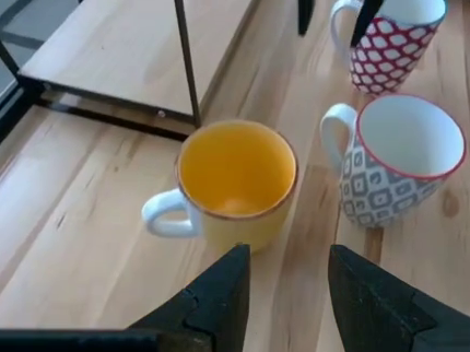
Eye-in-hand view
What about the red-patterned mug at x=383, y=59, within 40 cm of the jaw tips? yes
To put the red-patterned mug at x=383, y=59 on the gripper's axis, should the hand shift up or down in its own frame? up
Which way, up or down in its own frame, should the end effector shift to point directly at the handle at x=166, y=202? down
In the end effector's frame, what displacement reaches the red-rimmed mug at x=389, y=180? right 8.4 cm, then down 2.1 cm, then forward 15.6 cm
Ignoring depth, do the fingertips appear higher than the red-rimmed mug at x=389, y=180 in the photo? no
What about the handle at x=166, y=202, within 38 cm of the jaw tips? yes
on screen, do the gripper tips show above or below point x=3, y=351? above
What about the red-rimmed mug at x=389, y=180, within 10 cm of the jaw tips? no
